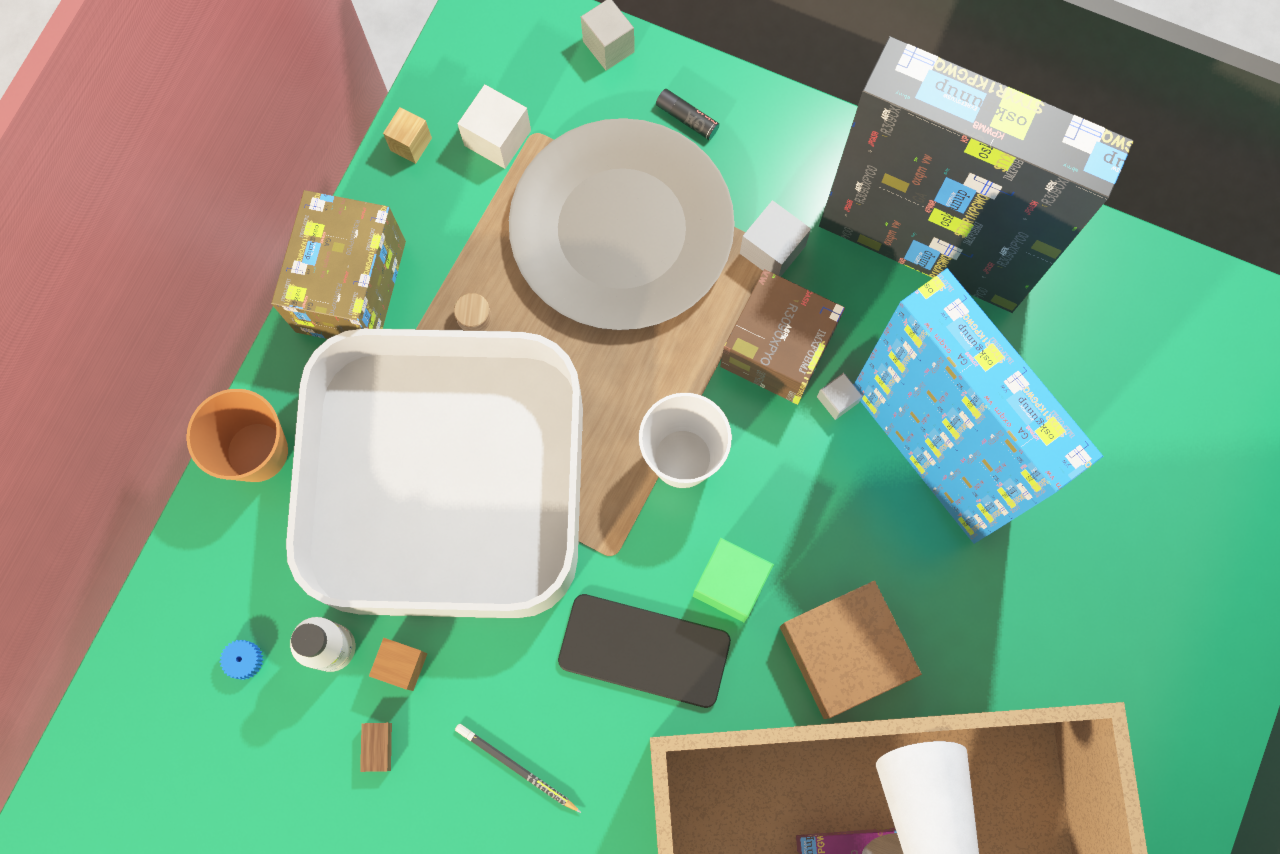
the block at (608, 34) depth (meters): 1.4
measured depth of the spot at (1180, 349) (meters): 1.4
point-to-point distance the bottle at (322, 644)–the bin at (437, 474) (meters): 0.2
